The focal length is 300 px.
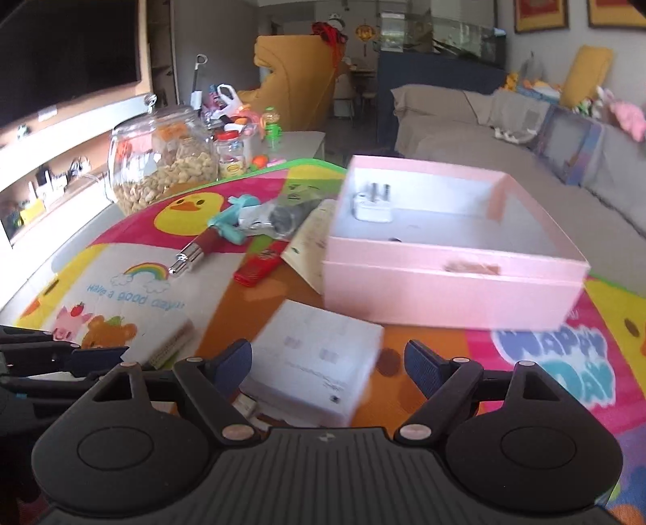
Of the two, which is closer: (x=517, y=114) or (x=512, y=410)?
(x=512, y=410)

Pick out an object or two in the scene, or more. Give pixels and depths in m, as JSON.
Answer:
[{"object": "pink box", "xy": [452, 279], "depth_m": 0.185}, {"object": "white plug", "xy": [372, 206], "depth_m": 0.334}, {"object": "tabletop", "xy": [389, 390], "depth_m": 0.173}, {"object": "white carton", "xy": [319, 364], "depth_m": 0.161}]

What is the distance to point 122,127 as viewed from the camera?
0.49m

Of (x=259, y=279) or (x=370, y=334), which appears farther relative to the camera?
(x=259, y=279)

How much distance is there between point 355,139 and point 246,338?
2817 mm

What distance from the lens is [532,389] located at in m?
0.07

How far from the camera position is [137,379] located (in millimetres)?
71

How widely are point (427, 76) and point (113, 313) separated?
7.337 ft

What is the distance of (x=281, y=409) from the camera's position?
6.19 inches

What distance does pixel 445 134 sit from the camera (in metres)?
1.14

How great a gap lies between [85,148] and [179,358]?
2.47 m

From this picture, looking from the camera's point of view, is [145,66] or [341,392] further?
[145,66]

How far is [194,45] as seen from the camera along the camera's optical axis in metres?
2.40

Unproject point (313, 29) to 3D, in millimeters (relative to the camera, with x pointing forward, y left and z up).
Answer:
(1501, 87, 1589)

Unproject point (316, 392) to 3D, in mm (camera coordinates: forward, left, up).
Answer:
(147, 5, -62)

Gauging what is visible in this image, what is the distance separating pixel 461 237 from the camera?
31.0 cm

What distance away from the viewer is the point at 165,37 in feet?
6.32

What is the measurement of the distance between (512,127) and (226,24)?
372.9 cm
